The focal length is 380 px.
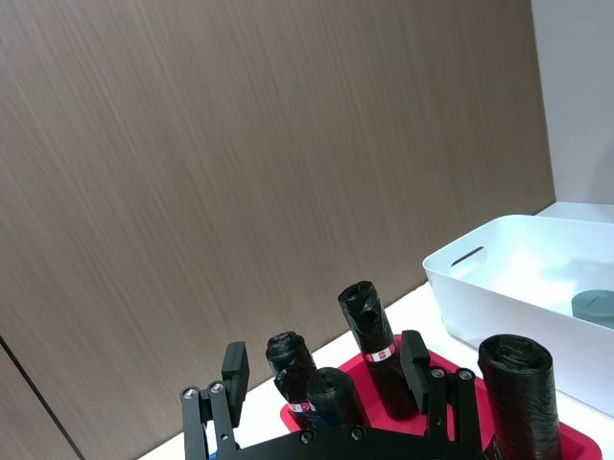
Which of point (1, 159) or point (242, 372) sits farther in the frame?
point (1, 159)

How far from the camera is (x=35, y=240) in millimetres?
429

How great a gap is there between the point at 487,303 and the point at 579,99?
0.536 m

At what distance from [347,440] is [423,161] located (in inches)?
23.50

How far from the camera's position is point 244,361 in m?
0.181

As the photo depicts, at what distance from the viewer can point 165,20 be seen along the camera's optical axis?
465mm

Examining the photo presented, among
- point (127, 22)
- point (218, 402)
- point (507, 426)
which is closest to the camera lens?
point (218, 402)

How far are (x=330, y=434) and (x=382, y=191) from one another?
1.744 feet

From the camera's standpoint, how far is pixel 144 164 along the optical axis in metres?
0.473

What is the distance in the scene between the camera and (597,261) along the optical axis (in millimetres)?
502

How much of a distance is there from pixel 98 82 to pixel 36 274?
0.235 m

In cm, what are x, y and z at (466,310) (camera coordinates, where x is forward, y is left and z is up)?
(47.9, -20.1, -10.8)

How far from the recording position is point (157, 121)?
475 mm

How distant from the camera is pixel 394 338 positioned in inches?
16.79

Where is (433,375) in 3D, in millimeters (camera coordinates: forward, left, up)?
(163, -54, -65)

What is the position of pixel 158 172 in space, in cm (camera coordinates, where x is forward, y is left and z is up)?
(48.2, 19.2, 6.8)

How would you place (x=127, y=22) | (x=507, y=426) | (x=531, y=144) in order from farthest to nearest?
(x=531, y=144)
(x=127, y=22)
(x=507, y=426)

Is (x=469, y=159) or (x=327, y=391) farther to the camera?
(x=469, y=159)

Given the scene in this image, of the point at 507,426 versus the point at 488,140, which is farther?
the point at 488,140

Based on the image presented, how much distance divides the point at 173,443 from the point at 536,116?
2.894ft

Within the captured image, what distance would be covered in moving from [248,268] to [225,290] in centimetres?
4.5

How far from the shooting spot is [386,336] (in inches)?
16.13

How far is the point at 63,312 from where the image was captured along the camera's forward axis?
447mm
